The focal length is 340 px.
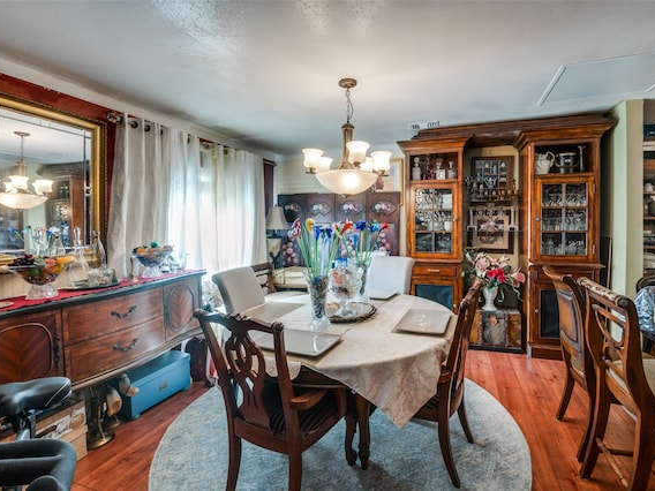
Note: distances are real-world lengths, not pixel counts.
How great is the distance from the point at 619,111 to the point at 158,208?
13.4ft

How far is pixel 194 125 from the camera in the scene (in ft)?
11.2

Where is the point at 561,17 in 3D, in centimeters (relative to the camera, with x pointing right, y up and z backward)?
(115, 112, -165)

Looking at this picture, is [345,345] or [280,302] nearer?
[345,345]

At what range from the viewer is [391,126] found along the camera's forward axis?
3.53 metres

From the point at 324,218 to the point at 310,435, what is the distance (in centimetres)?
332

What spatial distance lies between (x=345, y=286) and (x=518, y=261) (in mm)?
2771

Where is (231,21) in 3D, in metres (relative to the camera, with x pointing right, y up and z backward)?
(-0.47, 1.11, -1.71)

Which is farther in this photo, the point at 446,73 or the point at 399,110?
the point at 399,110

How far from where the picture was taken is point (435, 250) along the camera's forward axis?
12.3 feet

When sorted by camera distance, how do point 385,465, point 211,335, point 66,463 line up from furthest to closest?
point 385,465 → point 211,335 → point 66,463

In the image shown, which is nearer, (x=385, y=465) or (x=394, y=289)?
(x=385, y=465)

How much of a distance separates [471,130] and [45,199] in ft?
11.9

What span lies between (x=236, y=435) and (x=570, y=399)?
2.29m

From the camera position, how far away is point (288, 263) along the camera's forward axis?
189 inches

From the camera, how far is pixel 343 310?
2148mm

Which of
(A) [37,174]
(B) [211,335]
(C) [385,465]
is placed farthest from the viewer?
(A) [37,174]

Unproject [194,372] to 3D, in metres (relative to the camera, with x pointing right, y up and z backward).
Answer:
(-1.16, -1.11, -3.04)

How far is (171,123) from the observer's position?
126 inches

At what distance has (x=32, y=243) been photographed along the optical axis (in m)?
2.21

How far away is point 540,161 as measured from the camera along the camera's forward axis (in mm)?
3347

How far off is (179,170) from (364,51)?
2.00 metres

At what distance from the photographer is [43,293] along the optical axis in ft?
6.48
